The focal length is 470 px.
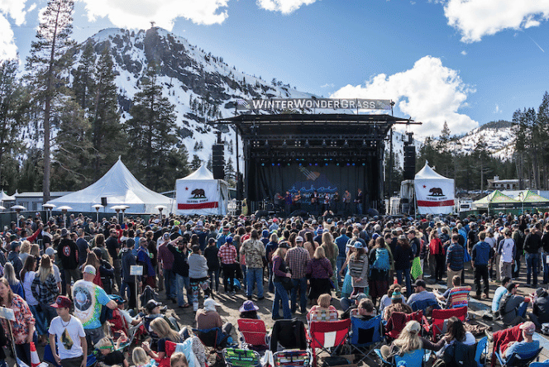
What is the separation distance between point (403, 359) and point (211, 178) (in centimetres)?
2014

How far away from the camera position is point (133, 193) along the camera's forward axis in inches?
868

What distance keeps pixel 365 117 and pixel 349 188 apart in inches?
229

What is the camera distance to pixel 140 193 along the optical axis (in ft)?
75.3

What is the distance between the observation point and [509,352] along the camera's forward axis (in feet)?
16.9

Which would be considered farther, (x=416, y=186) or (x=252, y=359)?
(x=416, y=186)

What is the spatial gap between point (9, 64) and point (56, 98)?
16.6 m

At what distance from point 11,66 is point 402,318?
149ft

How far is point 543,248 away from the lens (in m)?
10.4

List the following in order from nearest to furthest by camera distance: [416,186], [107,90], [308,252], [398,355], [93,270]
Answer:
[398,355] < [93,270] < [308,252] < [416,186] < [107,90]

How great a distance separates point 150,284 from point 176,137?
3549 cm

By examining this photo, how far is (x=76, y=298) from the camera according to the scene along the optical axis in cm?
567

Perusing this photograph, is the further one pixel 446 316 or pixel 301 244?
pixel 301 244

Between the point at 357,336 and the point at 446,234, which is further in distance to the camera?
the point at 446,234

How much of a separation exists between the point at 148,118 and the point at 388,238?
36.5 metres

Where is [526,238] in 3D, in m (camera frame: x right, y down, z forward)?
(5.70, 1.25, 10.05)

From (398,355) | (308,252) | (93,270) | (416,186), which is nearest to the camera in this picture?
(398,355)

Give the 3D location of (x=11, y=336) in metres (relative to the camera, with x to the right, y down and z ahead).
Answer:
(-2.65, 1.54, 5.13)

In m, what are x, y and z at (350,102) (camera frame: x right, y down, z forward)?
(4.27, -4.52, 25.41)

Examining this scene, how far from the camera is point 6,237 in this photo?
1207 cm

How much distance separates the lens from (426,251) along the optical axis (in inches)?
464

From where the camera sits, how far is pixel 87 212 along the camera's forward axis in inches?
872

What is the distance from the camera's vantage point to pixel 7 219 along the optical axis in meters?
18.9
